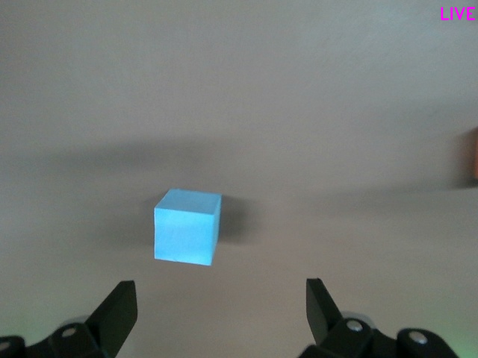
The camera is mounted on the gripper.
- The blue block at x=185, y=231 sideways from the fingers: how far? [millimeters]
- Left by 41 mm
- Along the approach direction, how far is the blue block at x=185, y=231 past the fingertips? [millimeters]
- Approx. 111 mm
